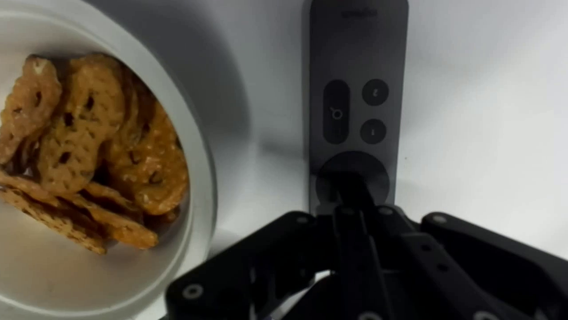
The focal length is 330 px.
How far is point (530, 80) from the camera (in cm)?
16.4
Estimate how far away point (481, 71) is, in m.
0.16
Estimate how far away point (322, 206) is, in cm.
17.9
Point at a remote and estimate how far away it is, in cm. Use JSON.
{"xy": [359, 49], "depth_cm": 15.9}
